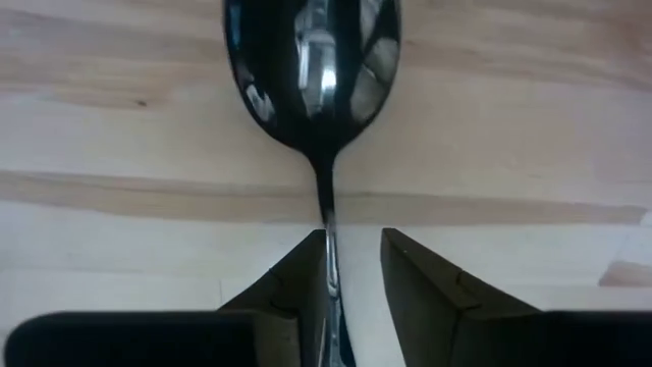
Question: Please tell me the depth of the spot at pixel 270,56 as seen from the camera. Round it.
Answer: roughly 9 cm

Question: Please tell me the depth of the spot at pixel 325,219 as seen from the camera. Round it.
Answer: roughly 13 cm

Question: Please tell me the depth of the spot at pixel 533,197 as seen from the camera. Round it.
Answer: roughly 13 cm

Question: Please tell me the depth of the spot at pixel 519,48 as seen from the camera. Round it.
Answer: roughly 10 cm

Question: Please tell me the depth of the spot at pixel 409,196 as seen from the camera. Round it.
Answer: roughly 13 cm

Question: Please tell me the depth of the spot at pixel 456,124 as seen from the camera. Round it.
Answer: roughly 11 cm

